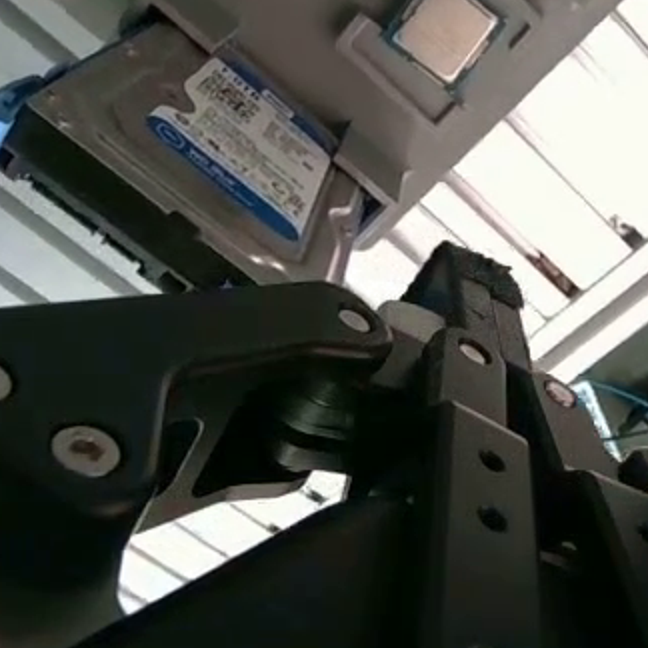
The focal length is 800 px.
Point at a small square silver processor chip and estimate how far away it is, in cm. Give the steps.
Pixel: (447, 27)
Endpoints: (411, 2), (479, 57)
Span in pixels = √((479 − 411)² + (57 − 2)²) = 87 px
True span ≈ 3.5 cm
Depth = focal length × true span ÷ span in pixels = 800 × 3.5 ÷ 87 = 32.2 cm
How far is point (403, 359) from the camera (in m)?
0.120
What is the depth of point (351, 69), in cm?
33.7
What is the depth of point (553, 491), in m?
0.106
